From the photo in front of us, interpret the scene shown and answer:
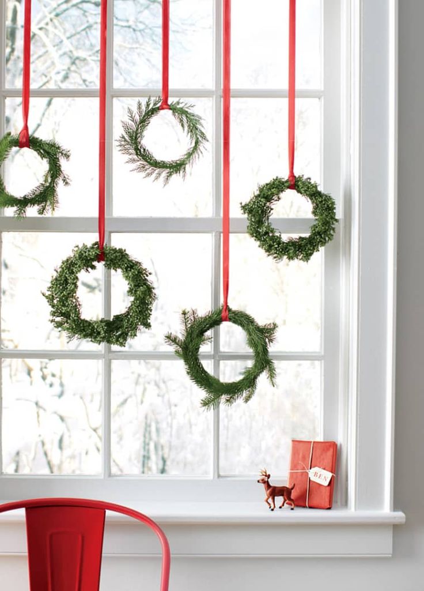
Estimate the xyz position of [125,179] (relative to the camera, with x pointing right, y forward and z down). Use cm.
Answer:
(-28, 193, -38)

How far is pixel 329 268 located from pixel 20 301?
1001 mm

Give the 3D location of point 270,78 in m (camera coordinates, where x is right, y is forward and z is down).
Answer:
(0.19, 1.93, -0.71)

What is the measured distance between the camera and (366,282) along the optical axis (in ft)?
5.77

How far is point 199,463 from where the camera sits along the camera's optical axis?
1.92 m

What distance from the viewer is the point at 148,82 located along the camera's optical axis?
1.93 meters

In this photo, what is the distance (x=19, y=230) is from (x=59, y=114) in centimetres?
40

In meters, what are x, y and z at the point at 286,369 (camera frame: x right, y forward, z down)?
(0.24, 1.91, 0.24)

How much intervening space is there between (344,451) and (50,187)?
1.21 metres

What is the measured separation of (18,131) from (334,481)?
1505 mm

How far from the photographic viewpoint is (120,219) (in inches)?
74.7

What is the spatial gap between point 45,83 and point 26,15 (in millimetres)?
208

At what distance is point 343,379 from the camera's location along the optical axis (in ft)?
6.10

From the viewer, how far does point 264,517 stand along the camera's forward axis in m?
1.74

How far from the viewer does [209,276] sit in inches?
75.5

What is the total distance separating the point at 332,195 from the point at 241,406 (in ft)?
2.42

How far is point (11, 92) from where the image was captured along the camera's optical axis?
6.28 feet

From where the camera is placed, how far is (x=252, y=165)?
1928 millimetres
